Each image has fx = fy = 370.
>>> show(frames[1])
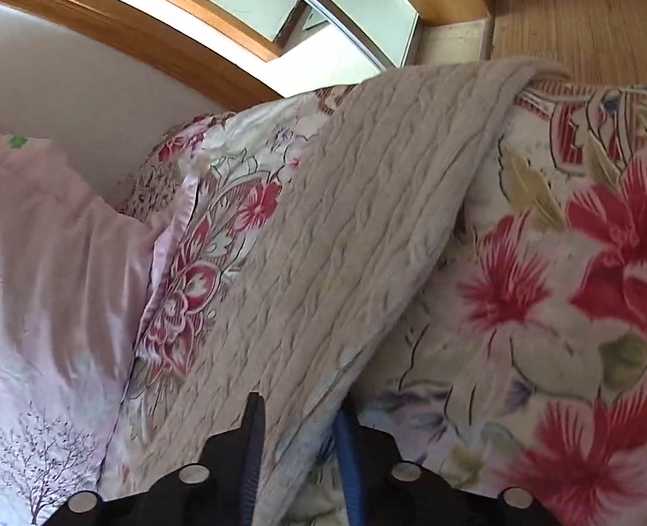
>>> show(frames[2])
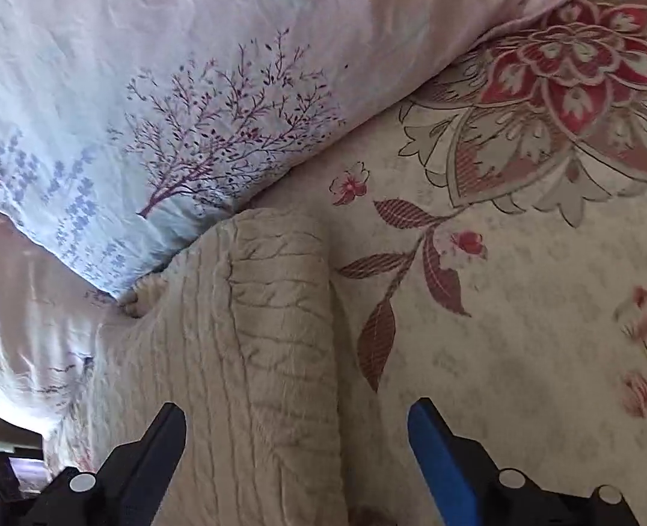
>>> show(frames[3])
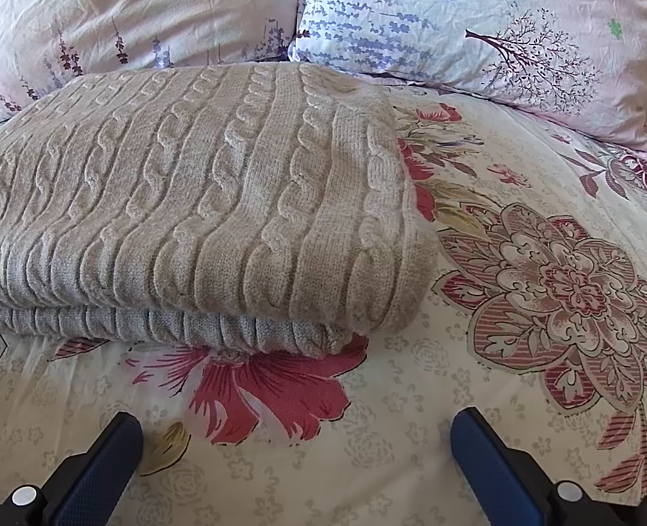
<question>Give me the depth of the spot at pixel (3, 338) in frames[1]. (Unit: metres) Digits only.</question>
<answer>0.141</answer>
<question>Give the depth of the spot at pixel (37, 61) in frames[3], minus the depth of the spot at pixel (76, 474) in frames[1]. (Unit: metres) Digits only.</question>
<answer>0.095</answer>
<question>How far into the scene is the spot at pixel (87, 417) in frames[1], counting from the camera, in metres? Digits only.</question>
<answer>0.165</answer>
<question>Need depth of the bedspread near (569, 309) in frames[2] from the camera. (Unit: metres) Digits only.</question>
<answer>0.120</answer>
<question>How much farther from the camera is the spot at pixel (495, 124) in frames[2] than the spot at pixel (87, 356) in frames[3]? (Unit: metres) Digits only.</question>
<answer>0.026</answer>
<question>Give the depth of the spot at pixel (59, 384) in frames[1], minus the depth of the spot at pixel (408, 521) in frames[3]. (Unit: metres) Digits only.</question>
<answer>0.062</answer>
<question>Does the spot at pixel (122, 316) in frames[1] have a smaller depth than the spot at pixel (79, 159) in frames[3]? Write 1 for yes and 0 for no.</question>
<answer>0</answer>
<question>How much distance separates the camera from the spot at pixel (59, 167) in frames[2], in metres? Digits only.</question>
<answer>0.200</answer>
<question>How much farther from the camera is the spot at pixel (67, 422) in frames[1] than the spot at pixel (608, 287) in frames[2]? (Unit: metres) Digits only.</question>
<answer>0.046</answer>
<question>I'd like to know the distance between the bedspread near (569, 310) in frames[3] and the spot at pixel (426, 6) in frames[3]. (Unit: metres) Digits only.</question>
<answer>0.273</answer>
